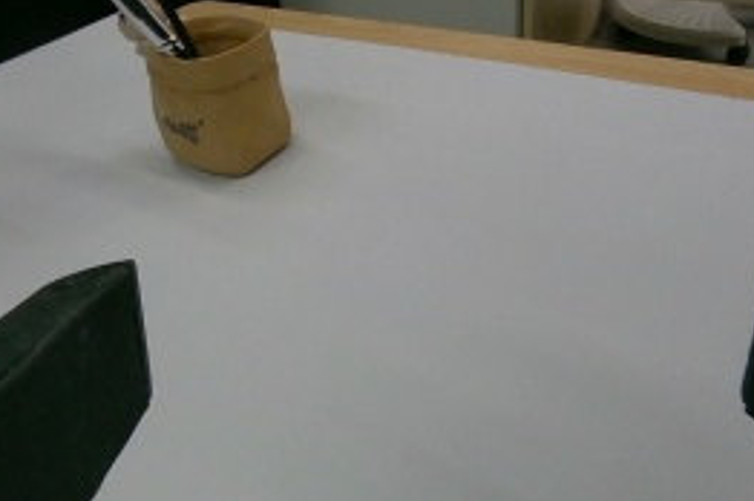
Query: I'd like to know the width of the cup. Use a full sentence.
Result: The cup has a width of 0.077 m.
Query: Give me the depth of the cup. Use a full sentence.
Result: In this image, the depth of the cup is roughly 0.349 m.
